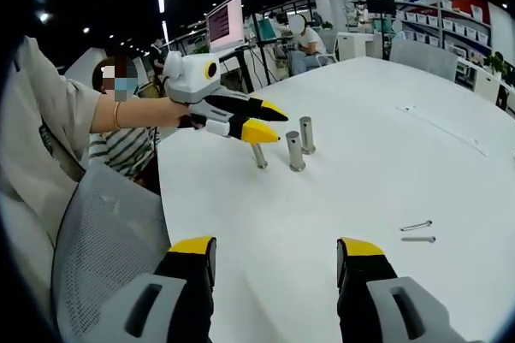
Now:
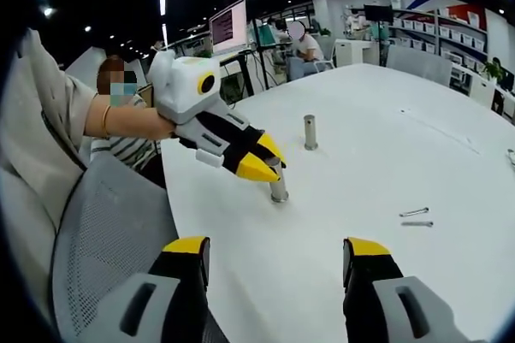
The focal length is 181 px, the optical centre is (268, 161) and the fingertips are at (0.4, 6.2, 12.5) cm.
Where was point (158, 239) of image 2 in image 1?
[155, 250]
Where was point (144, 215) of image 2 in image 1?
[138, 225]
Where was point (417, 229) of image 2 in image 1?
[419, 244]
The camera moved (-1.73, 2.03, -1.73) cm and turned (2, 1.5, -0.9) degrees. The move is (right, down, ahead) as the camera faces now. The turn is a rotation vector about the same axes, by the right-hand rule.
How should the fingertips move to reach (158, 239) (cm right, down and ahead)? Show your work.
In image 1: (155, 250)
Lens distortion: too large to triangulate
Depth ~ 22.6 cm
Right of the camera ~ -17.3 cm
Down from the camera ~ 12.2 cm
Offset = (right, down, depth) - fingertips = (-17.3, 12.2, 22.6) - (0.4, 6.2, 12.5) = (-17.7, 6.0, 10.1) cm
Is that point where the fingertips would close? no
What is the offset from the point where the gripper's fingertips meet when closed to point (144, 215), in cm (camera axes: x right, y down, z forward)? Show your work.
In image 1: (138, 225)
Lens distortion: too large to triangulate
Depth ~ 23.4 cm
Right of the camera ~ -20.4 cm
Down from the camera ~ 8.7 cm
Offset = (right, down, depth) - fingertips = (-20.4, 8.7, 23.4) - (0.4, 6.2, 12.5) = (-20.8, 2.5, 10.9) cm
Is that point where the fingertips would close? no
